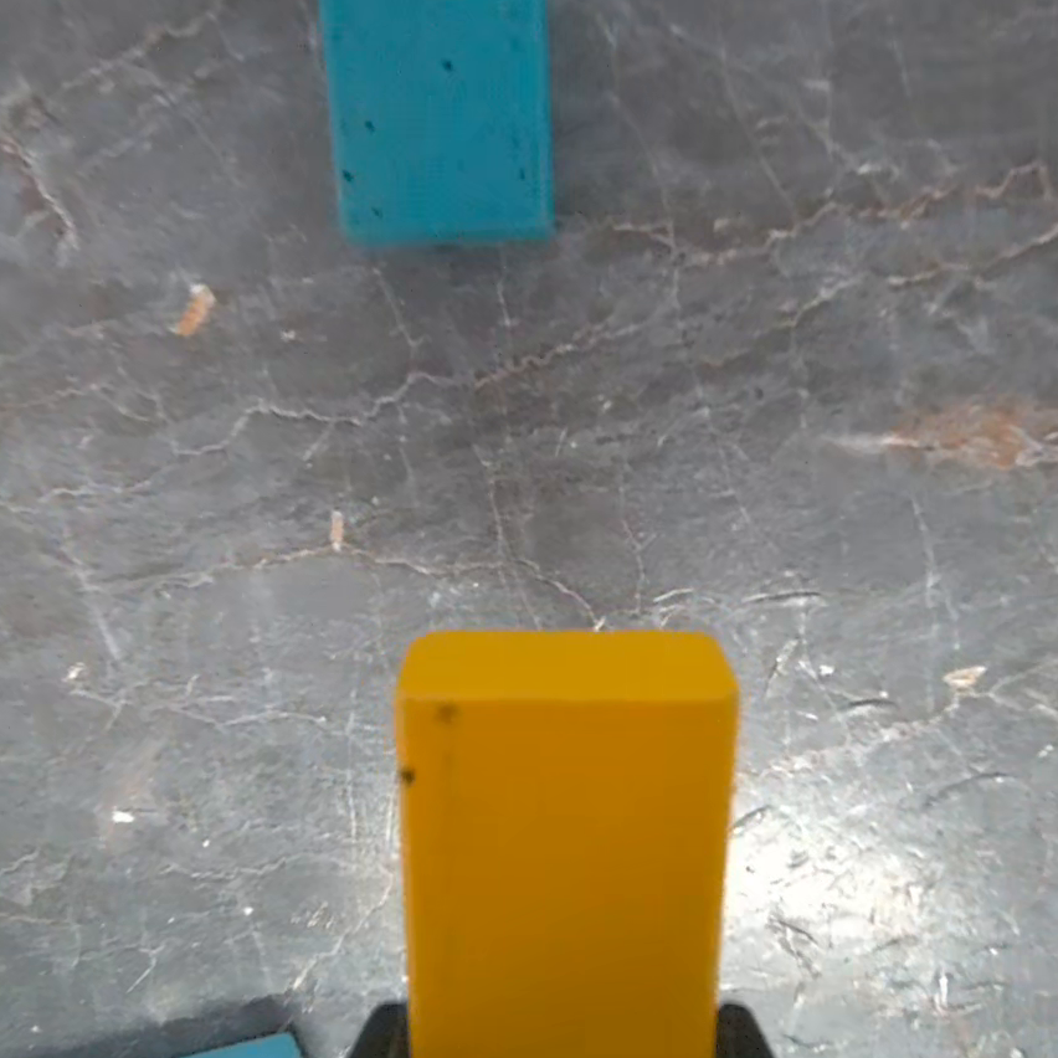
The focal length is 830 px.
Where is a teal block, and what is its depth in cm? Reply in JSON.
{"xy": [436, 56], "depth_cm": 10.9}
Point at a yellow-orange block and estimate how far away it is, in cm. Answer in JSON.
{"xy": [564, 843], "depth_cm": 7.0}
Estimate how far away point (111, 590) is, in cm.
14.6
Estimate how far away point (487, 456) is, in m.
0.14
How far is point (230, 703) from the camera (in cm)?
15.1
